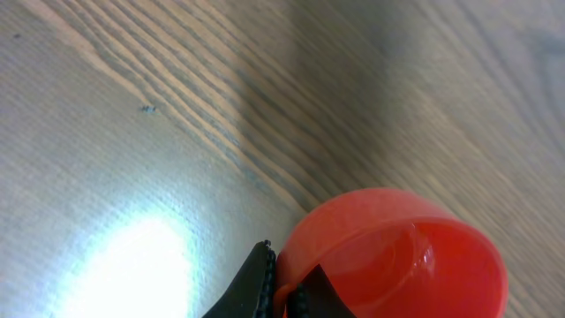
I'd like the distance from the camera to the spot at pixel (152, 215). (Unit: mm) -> 198 mm
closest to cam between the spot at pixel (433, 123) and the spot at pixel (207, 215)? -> The spot at pixel (207, 215)
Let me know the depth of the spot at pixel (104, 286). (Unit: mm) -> 193 mm
